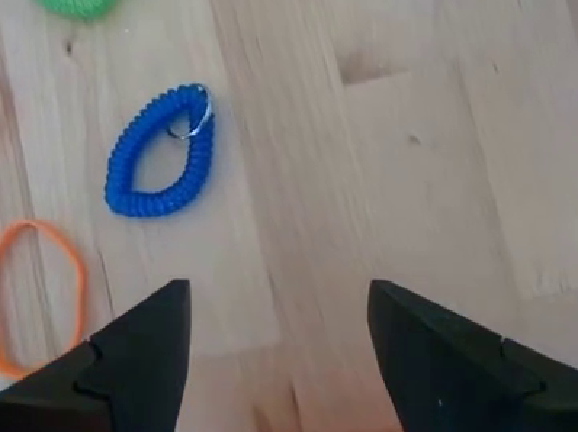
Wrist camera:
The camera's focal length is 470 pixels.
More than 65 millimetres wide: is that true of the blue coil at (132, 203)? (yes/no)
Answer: No.
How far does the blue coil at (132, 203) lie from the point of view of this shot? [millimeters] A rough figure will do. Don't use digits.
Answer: One hundred ninety-three millimetres.
